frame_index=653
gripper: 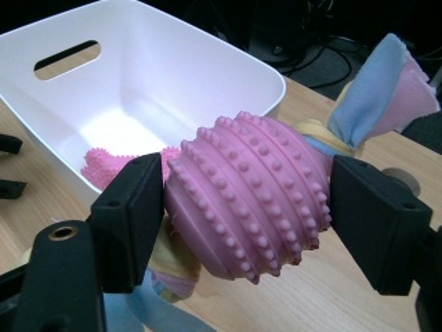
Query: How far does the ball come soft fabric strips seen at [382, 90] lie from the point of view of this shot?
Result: 0.092 meters, roughly.
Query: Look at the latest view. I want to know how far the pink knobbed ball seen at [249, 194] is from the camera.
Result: The pink knobbed ball seen at [249, 194] sits about 0.084 meters away.
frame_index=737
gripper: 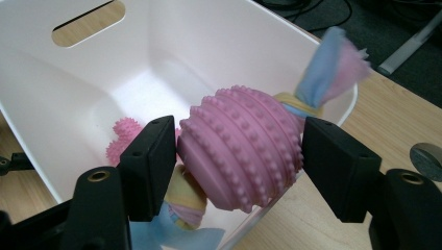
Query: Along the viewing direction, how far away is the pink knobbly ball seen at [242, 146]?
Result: The camera is 0.084 meters from the pink knobbly ball seen at [242, 146].
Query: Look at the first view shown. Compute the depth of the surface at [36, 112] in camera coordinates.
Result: Its depth is about 0.346 meters.
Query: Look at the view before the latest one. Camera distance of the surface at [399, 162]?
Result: Approximately 0.391 meters.
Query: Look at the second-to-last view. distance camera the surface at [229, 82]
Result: Its depth is about 0.316 meters.
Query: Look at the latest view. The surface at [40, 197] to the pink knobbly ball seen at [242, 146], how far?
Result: 0.281 meters or so.
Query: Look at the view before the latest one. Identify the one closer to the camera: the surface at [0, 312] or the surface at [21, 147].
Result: That would be the surface at [0, 312].
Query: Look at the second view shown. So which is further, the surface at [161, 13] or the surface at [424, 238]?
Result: Farther: the surface at [161, 13]
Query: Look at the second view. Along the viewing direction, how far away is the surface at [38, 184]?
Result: That's 0.261 meters.
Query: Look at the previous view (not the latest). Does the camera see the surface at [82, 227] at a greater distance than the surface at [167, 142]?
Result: no
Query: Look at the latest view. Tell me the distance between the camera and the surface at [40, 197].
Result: That's 0.254 meters.
